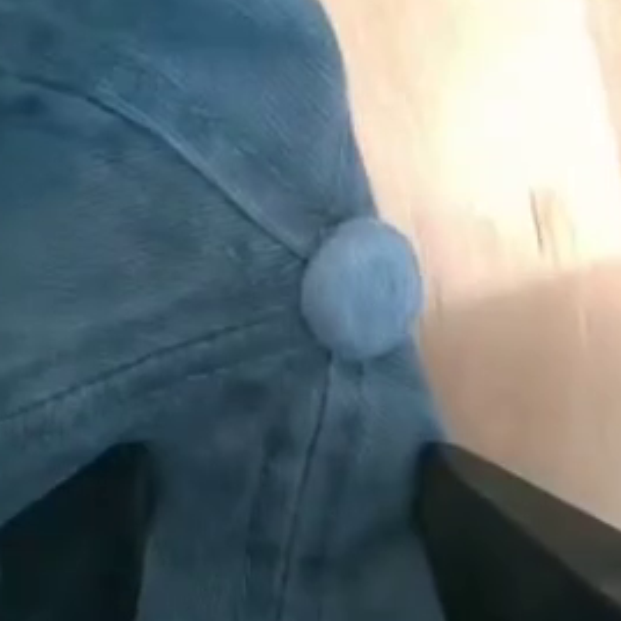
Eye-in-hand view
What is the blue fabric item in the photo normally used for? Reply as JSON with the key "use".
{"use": "wearing on the head"}
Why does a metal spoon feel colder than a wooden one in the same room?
Metal conducts heat away from your hand faster than wood does.
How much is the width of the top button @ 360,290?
Best guess: 16 millimetres.
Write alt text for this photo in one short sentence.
Close-up of a blue cap with a fabric-covered button on its crown, against a light wooden surface.
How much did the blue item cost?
Can't tell from the photo.
